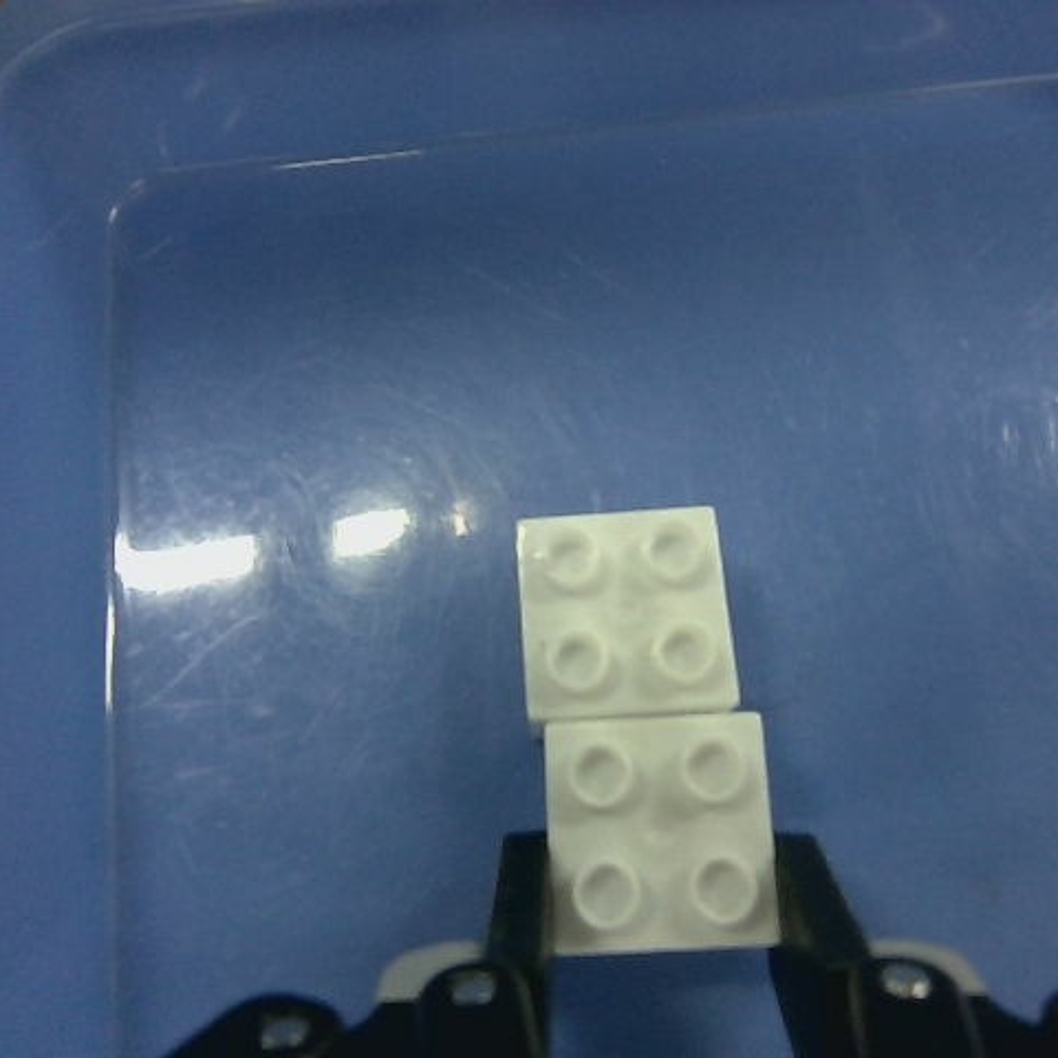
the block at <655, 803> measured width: 3.1 cm
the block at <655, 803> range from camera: 14.3 cm
